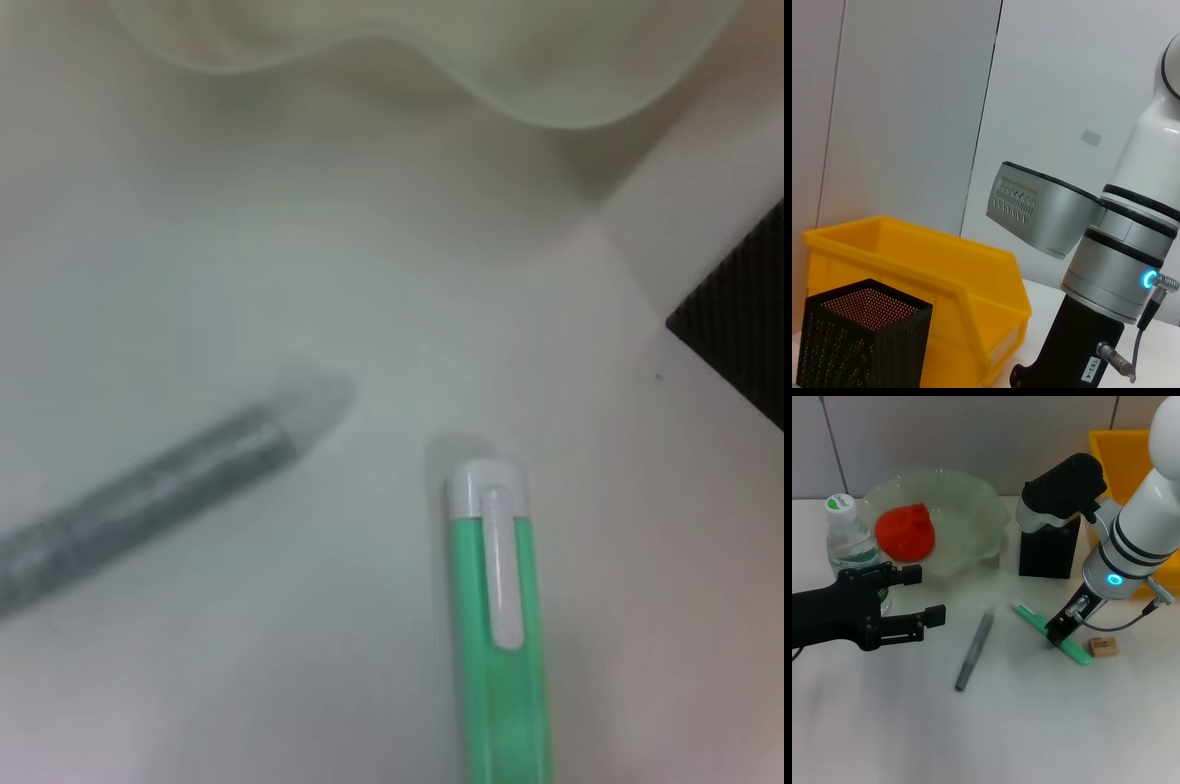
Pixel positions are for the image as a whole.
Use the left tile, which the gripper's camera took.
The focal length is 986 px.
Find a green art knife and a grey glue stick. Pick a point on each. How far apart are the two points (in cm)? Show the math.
Green art knife: pixel (499, 655), depth ~ 18.9 cm
Grey glue stick: pixel (66, 556), depth ~ 20.4 cm
Offset across the image ~ 8.7 cm
Depth offset = 20.4 - 18.9 = 1.5 cm
Straight-line distance = sqrt(offset across the image**2 + depth offset**2) = sqrt(8.7**2 + 1.5**2) = 8.8 cm
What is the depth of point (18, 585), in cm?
20.3
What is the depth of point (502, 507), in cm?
19.8
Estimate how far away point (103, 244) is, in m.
0.224
